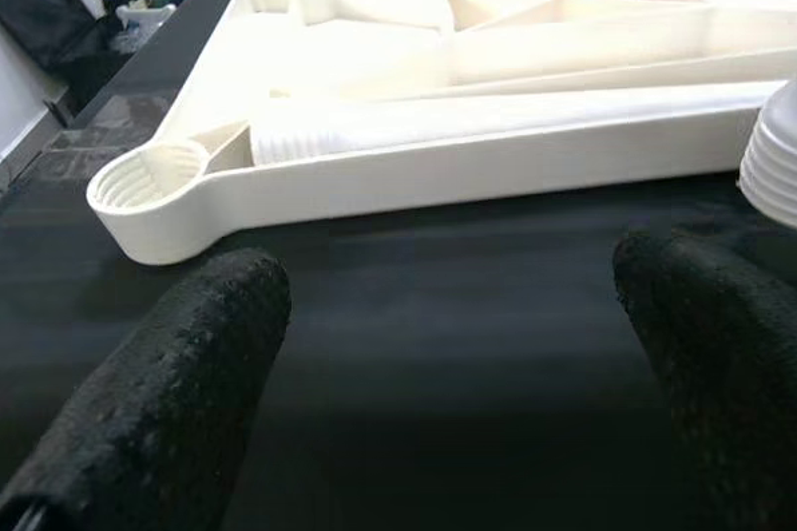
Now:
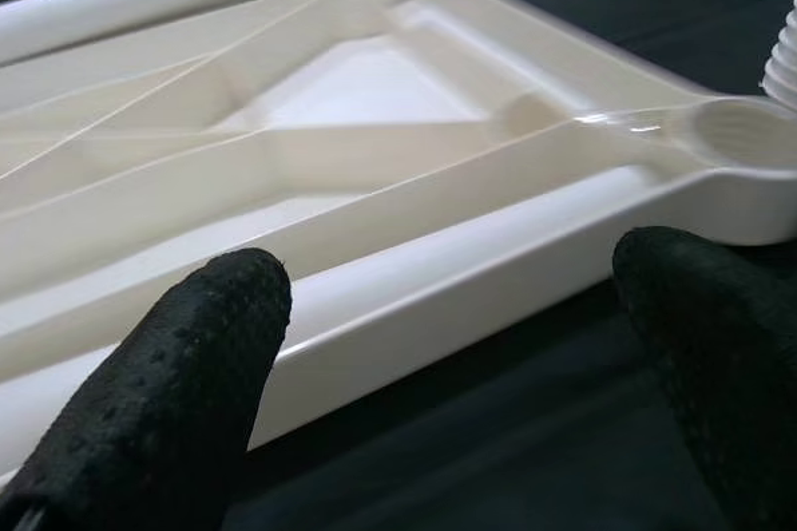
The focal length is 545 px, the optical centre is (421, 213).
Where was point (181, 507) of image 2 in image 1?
on the gripper
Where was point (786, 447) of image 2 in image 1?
on the gripper
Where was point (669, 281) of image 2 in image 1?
on the gripper
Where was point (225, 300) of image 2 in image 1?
on the gripper
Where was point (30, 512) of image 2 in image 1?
on the gripper
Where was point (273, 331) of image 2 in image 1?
on the gripper
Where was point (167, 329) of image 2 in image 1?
on the gripper
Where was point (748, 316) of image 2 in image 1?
on the gripper
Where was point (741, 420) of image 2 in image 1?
on the gripper
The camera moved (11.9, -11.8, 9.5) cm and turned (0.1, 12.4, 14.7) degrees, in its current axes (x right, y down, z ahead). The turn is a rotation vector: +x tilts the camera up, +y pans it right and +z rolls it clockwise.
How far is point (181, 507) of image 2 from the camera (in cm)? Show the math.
In image 1: it moves with the camera, so can't triangulate
Depth by eye ≈ 6.0 cm
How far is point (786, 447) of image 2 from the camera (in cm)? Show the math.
In image 1: it moves with the camera, so can't triangulate
Depth by eye ≈ 6.0 cm
